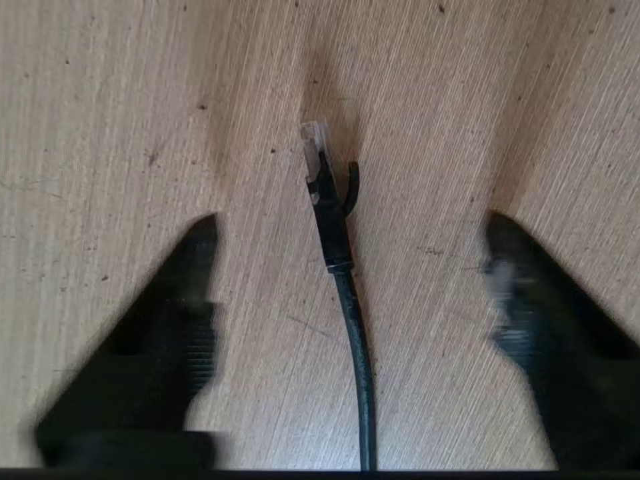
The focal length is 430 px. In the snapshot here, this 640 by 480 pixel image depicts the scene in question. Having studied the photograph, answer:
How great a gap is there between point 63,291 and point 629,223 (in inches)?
6.87

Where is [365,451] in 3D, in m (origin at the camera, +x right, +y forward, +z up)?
(0.015, 0.145, -0.071)

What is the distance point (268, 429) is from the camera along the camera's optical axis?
0.149 meters

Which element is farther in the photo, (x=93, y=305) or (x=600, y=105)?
(x=93, y=305)

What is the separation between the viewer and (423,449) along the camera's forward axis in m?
0.144

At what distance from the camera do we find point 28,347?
15.1 cm

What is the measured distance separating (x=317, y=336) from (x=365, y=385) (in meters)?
0.022

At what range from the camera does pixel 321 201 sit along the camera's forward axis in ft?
0.397

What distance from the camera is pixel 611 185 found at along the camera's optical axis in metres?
0.117

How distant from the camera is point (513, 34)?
4.33 inches

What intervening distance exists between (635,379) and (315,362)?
90 millimetres

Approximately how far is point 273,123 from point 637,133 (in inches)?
3.79

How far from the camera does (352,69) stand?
4.58 inches

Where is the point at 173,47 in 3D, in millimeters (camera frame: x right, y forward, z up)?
(-41, 120, 53)

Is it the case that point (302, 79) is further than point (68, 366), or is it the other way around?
point (68, 366)

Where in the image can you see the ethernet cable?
(349,300)

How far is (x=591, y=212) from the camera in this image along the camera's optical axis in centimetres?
12.0
